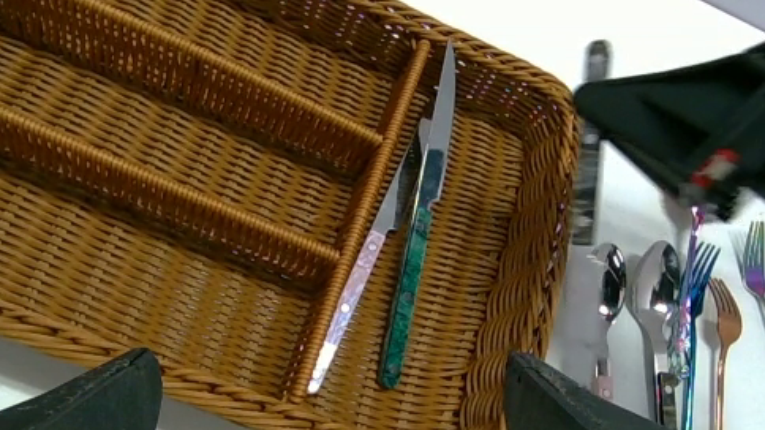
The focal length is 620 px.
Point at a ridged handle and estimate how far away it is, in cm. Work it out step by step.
Position in the image: (400, 320)
Endpoints: (387, 388), (422, 208)
Size in the image = √((422 - 387)² + (388 - 208)²) = 183 px
Physical size ≈ 11.6 cm
Distance = focal length · physical size / size in the image = 620 · 11.6 / 183 = 39.3 cm
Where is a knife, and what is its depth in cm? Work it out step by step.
Position in the image: (435, 149)
Endpoints: (389, 388), (454, 56)
Size in the image = √((454 - 389)² + (388 - 56)²) = 338 px
Physical size ≈ 22.4 cm
Distance = focal length · physical size / size in the image = 620 · 22.4 / 338 = 41.1 cm
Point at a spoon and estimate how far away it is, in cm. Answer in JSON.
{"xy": [653, 304], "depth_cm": 45.4}
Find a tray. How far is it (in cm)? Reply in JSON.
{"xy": [136, 120], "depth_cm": 39.5}
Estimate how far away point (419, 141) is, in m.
0.412
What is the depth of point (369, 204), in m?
0.362
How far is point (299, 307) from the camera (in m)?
0.389
